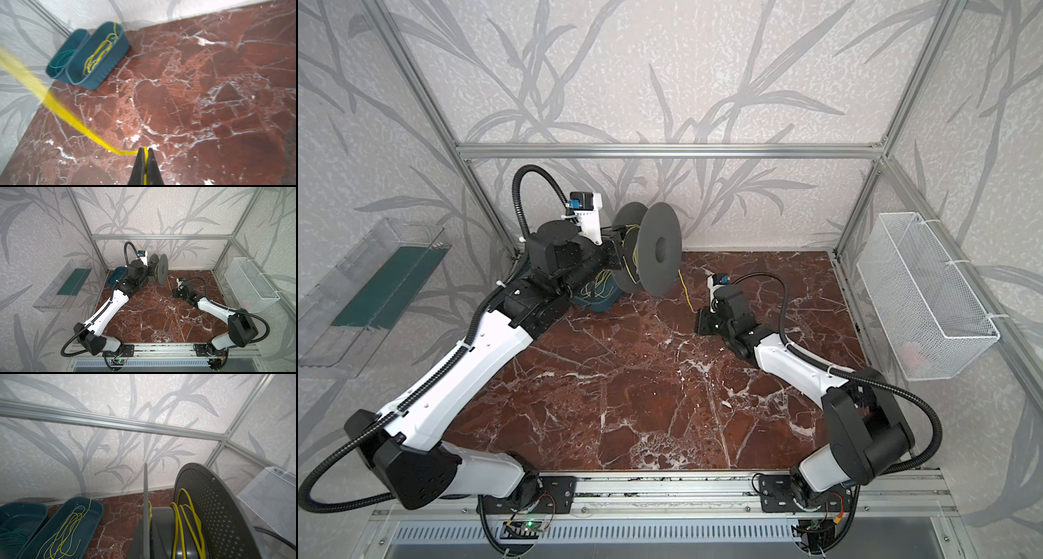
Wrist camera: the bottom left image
> How far back from the lens is the teal tray at <96, 511>? A rough figure will do.
48 cm.
> Looking at this photo, what's the depth of the point at <110, 479>? A rough figure will do.
56 cm.
> Please give distance of the teal tray at <96, 511> from the point at <103, 415>. A rough figure will do.
39 cm.
